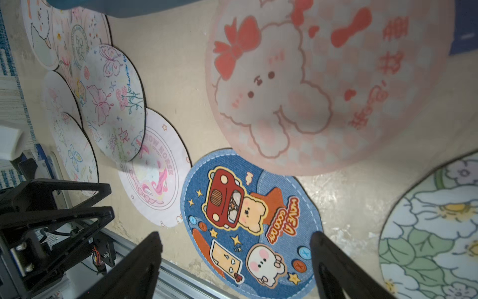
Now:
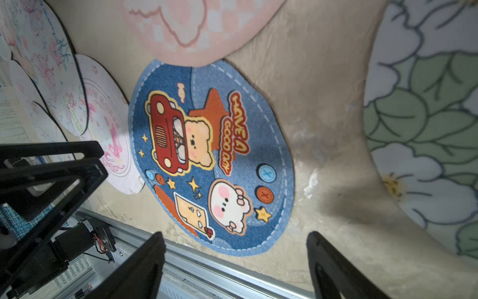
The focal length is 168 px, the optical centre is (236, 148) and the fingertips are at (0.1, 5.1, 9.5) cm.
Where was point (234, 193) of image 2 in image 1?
[273, 257]
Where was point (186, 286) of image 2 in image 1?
out of view
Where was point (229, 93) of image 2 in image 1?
[290, 195]
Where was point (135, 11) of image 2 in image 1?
[227, 115]
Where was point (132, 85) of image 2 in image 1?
[201, 154]
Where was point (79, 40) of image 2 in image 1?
[155, 100]
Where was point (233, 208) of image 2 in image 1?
[269, 267]
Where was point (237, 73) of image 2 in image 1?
[300, 187]
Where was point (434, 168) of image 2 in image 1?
[414, 284]
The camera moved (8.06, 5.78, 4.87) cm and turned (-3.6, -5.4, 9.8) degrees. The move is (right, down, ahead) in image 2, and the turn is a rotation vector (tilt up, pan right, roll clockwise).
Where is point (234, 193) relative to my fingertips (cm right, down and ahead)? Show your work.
Same point in image 1: (273, 257)
Lens distortion: small
With the camera's turn undone = (273, 257) rotated by (3.6, 5.4, -9.8) degrees = (305, 237)
Shift in x = 305 - 234 = 71 px
Pixels from centre = 305 - 236 = 69 px
Depth = (focal length · move right - pixels from centre · move ahead) / shift = (168 · 8.06 - 69 · 4.87) / 71 = (1354.08 - 336.03) / 71 = 1018.05 / 71 = 14.3 cm
Right of the camera ≈ -0.2 cm
Down from the camera ≈ 3.5 cm
From the fingertips = (right, down, depth) - fingertips = (-0.2, 3.5, 14.3) - (0.1, 5.1, 9.5) = (-0.3, -1.6, 4.8) cm
Between the fingers? no
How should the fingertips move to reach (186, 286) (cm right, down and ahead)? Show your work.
Same point in image 1: out of view, so can't triangulate
Depth by eye ≈ 25.3 cm
Right of the camera ≈ -7.4 cm
Down from the camera ≈ 19.4 cm
From the fingertips = (right, down, depth) - fingertips = (-7.4, 19.4, 25.3) - (0.1, 5.1, 9.5) = (-7.5, 14.3, 15.8) cm
Between the fingers? no
